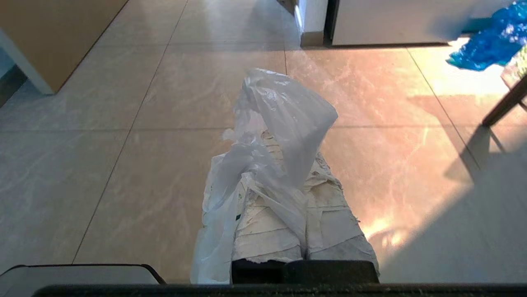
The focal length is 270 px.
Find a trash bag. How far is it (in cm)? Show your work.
Location: (493, 45)
Edge pixels: (484, 29), (511, 57)
Size in pixels = √((511 − 484)² + (57 − 29)²) = 39 px
True size ≈ 18.2 cm
Distance from the camera = focal length × true size ÷ size in pixels = 270 × 18.2 ÷ 39 = 126.0 cm
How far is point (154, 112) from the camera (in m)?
1.068
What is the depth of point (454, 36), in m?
1.288
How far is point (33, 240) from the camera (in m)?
0.743
